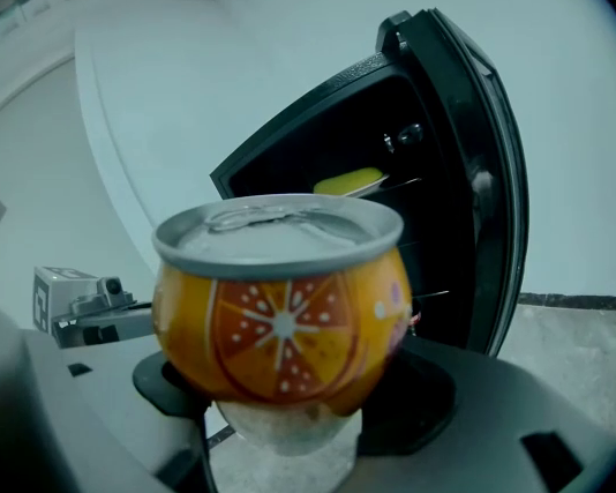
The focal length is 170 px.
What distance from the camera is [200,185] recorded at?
593 mm

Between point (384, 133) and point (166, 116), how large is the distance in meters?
0.808

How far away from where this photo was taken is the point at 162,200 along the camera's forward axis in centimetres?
52.0

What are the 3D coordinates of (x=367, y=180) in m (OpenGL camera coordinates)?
(0.121, 0.131, -0.330)

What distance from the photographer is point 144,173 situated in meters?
0.470

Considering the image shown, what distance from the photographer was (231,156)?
0.860ft

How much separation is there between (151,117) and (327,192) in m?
0.784

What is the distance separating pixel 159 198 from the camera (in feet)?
1.685

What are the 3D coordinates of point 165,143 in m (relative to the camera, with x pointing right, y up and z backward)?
(-0.556, 0.407, -0.495)

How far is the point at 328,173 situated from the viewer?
0.368m

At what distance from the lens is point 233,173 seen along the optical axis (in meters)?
0.278

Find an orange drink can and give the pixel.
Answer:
[280,306]

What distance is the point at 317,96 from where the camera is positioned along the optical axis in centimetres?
17.8
